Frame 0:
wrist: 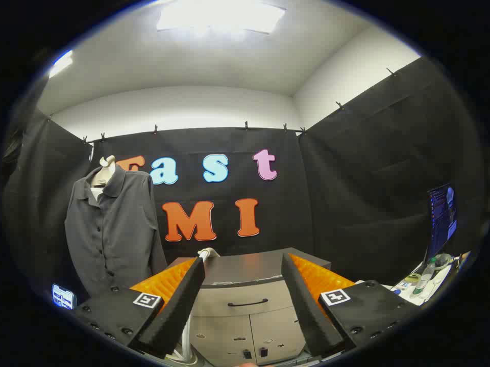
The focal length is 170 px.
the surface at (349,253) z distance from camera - 1.0 m
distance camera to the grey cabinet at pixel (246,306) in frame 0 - 0.4 m
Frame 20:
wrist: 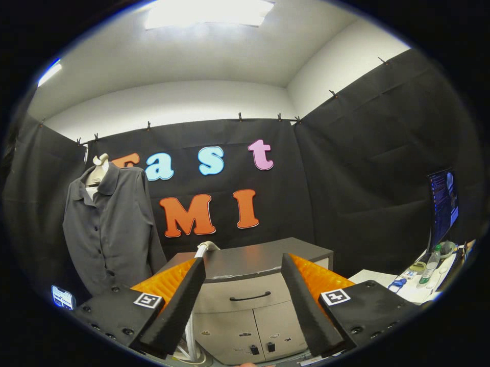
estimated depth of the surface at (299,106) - 2.1 m
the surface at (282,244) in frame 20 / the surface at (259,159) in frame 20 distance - 0.9 m
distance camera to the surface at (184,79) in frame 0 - 1.9 m
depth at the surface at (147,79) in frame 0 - 1.7 m
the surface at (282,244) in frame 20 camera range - 0.7 m
